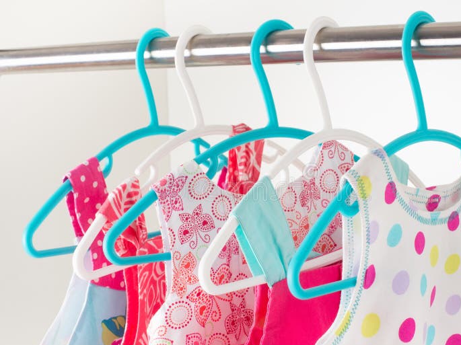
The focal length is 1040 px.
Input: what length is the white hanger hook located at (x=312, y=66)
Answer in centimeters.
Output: 9.1 cm.
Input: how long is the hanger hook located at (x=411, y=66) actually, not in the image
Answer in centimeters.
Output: 9.2 cm.
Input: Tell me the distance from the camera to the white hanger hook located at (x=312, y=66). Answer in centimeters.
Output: 85.7 cm.
